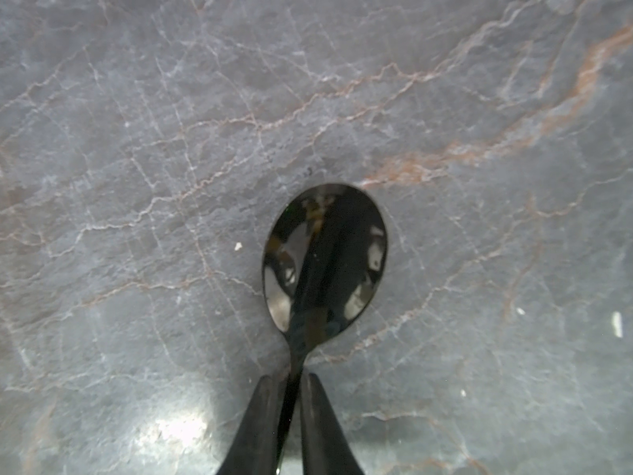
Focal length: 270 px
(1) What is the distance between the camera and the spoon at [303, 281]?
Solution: 0.084 m
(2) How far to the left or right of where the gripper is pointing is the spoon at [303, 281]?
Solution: 0.004 m right
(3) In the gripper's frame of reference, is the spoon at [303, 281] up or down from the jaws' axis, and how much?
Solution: 0.039 m up
